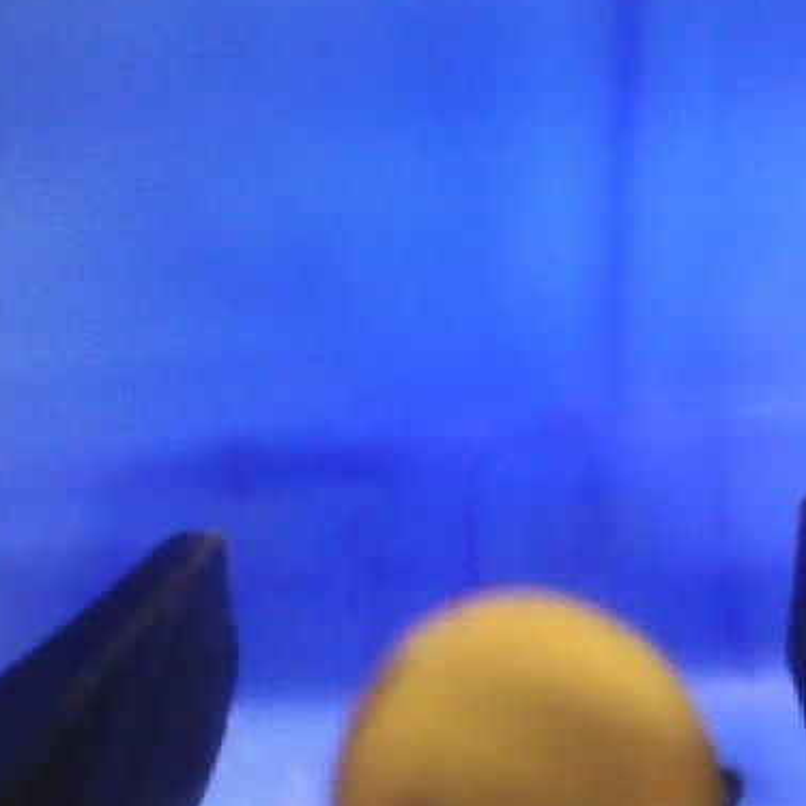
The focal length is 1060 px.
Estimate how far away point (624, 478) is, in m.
0.194
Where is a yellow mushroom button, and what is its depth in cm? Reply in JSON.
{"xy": [523, 725], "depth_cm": 10.5}
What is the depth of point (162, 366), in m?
0.165
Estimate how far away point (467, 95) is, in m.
0.111
